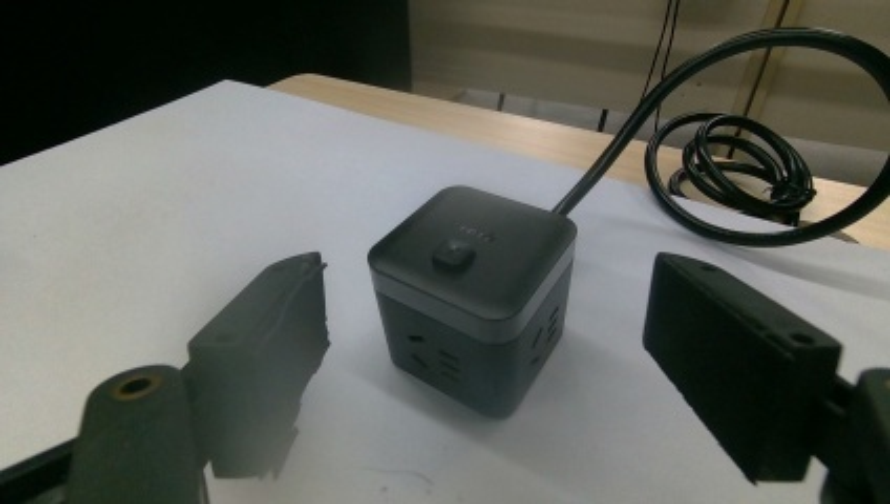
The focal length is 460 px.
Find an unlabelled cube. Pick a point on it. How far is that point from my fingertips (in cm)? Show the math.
Where the fingertips would meet: pixel (480, 278), depth ≈ 11.2 cm
Unlabelled cube: pixel (473, 292), depth ≈ 14.2 cm
Ahead = object depth − fingertip depth = 14.2 − 11.2 = 3.0 cm
Right of the fingertips ≈ 0.0 cm
Down from the fingertips ≈ 0.6 cm
Distance = √(ahead² + right² + down²) = √(3.0² + 0.0² + 0.6²) = 3.1 cm
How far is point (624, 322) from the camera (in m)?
0.202
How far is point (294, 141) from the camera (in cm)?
36.7
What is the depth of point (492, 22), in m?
1.380
